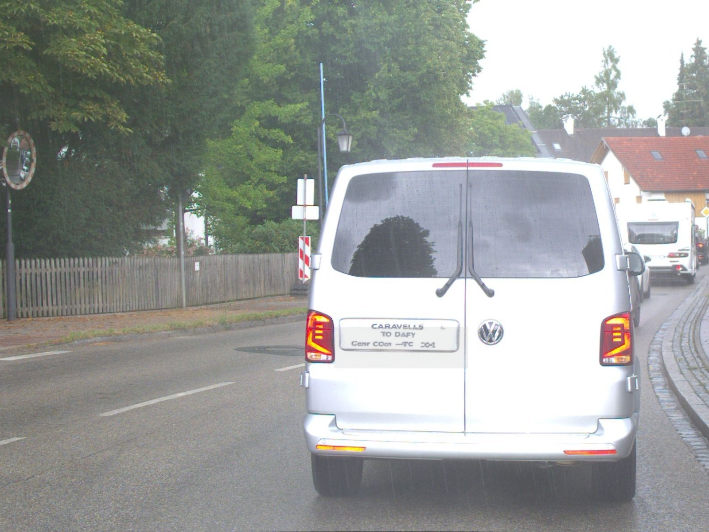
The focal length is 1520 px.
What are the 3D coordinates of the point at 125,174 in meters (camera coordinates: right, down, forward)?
(-4.05, -1.60, 26.94)

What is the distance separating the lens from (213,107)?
1073 inches

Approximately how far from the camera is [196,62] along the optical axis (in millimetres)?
28322

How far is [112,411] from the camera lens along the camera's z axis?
13.4 m

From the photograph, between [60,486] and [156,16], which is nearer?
[60,486]

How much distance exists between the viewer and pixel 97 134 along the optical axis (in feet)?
87.7

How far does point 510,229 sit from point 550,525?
1536 mm

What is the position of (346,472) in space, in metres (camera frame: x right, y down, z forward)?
(-0.04, 1.07, 7.94)

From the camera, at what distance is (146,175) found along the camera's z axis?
2743cm

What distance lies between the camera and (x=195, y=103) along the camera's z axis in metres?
29.0

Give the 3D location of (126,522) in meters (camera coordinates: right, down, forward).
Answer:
(-1.22, 1.36, 8.16)

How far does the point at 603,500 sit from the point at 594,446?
28cm

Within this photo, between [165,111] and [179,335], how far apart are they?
19.0 feet

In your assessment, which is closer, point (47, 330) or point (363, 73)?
point (47, 330)

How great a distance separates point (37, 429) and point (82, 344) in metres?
8.77

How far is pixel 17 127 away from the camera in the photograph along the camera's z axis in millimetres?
24329

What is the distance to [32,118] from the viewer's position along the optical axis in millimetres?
26104

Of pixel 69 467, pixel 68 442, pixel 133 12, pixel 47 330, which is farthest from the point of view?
pixel 133 12

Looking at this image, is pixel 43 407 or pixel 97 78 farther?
pixel 97 78

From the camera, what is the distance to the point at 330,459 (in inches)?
313

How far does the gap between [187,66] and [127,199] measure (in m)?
2.63

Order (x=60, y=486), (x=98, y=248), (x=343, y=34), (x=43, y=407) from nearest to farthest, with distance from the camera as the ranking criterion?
1. (x=60, y=486)
2. (x=43, y=407)
3. (x=98, y=248)
4. (x=343, y=34)

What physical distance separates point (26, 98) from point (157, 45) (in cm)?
257
